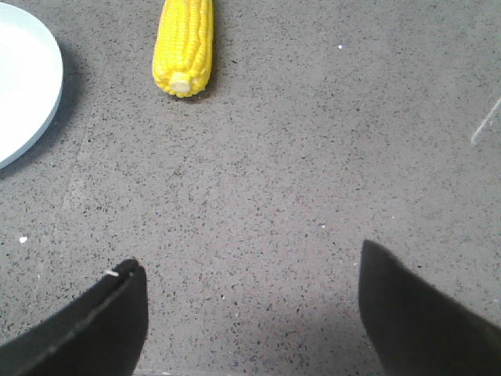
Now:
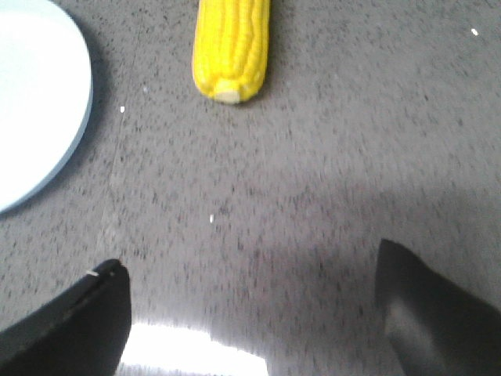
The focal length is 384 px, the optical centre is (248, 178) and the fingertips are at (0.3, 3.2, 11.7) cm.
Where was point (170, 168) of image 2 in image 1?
[131, 145]
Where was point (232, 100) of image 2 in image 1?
[184, 90]
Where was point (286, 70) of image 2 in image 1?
[227, 78]
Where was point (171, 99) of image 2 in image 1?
[133, 99]
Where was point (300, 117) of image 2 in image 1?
[239, 109]
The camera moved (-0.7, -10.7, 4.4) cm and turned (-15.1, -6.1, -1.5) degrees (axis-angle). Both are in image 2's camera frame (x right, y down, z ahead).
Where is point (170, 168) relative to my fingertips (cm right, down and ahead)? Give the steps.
Same point in image 1: (131, 145)
Lens distortion: small
With the camera's turn undone = (131, 145) rotated by (15.1, 6.1, 1.5) degrees = (171, 38)
Disparity in y = 38 - 168 = -130 px
Pixels from centre = 38 - 178 = -140 px
Depth = (focal length · move down - pixels from centre · move ahead) / disparity = (384 · (-10.7) - (-140) · 4.4) / (-130) = (-4108.8 - (-616)) / (-130) = -3492.8 / (-130) = 26.9 cm
Right of the camera = (x - centre x) · depth / focal length = (170 - 248) · 26.9 / 384 = -5.5 cm
Down from the camera = (y - centre y) · depth / focal length = (168 - 178) · 26.9 / 384 = -0.7 cm
From the fingertips = (right, down, depth) - fingertips = (-5.5, -0.7, 26.9) - (0.3, 3.2, 11.7) = (-5.8, -3.9, 15.2) cm
Between the fingers? no
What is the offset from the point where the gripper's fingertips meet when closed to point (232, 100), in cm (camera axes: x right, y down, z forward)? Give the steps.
Same point in image 1: (184, 90)
Lens distortion: small
With the camera's turn undone = (184, 90) rotated by (15.1, 6.1, 1.5) degrees = (225, -26)
Disparity in y = -26 - 100 = -126 px
Pixels from centre = -26 - 178 = -204 px
Depth = (focal length · move down - pixels from centre · move ahead) / disparity = (384 · (-10.7) - (-204) · 4.4) / (-126) = (-4108.8 - (-897.6)) / (-126) = -3211.2 / (-126) = 25.5 cm
Right of the camera = (x - centre x) · depth / focal length = (232 - 248) · 25.5 / 384 = -1.1 cm
Down from the camera = (y - centre y) · depth / focal length = (100 - 178) · 25.5 / 384 = -5.2 cm
From the fingertips = (right, down, depth) - fingertips = (-1.1, -5.2, 25.5) - (0.3, 3.2, 11.7) = (-1.4, -8.4, 13.8) cm
Between the fingers? no
